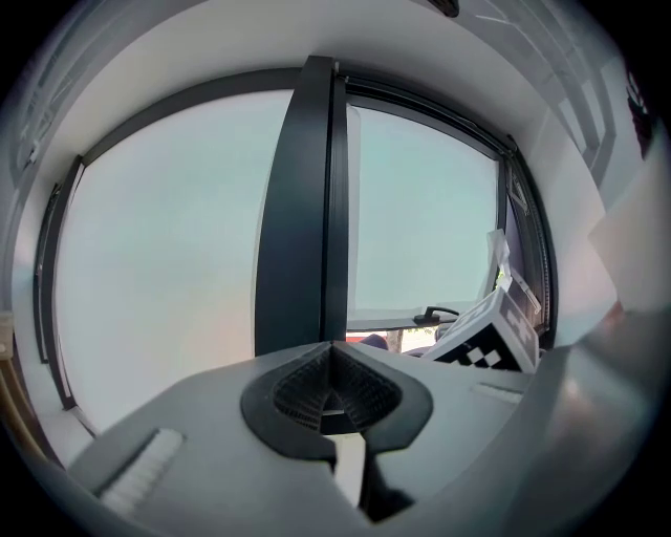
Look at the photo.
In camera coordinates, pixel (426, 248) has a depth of 52.5 centimeters.
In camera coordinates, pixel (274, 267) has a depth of 17.5 centimeters.
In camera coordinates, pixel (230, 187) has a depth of 38.1 centimeters.
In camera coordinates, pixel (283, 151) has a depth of 19.5 centimeters.
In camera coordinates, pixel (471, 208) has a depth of 52.2 centimeters.
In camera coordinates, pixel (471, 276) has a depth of 57.7 centimeters.
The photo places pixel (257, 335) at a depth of 16.3 centimeters.
